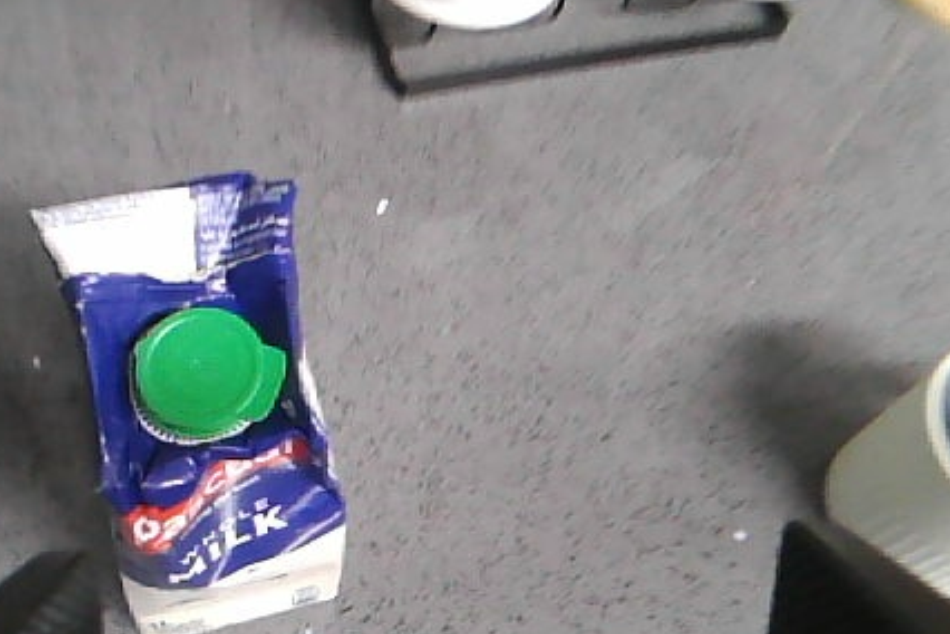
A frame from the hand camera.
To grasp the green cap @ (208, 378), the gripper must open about 3.6 centimetres.
